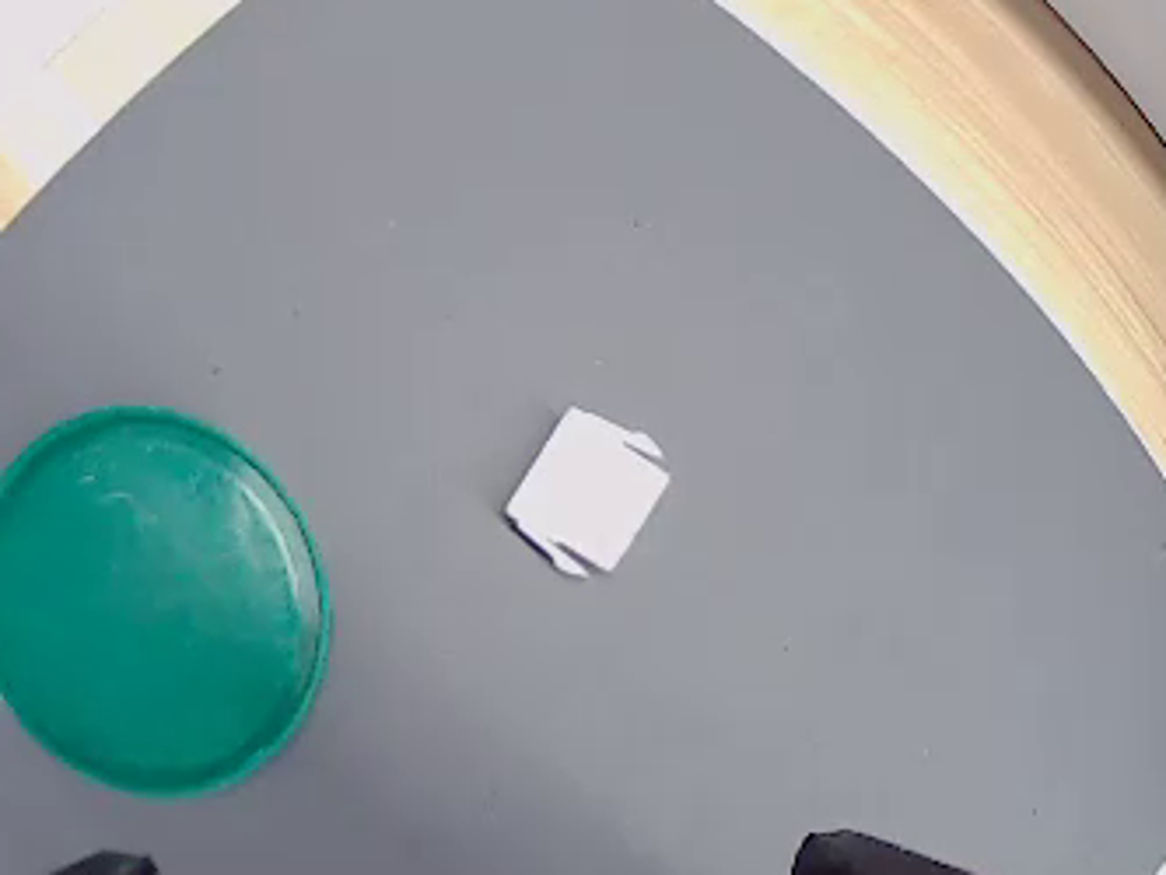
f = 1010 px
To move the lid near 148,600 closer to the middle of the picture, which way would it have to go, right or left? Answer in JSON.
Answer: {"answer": "right"}
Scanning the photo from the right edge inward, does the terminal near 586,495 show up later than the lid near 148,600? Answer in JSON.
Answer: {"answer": "no"}
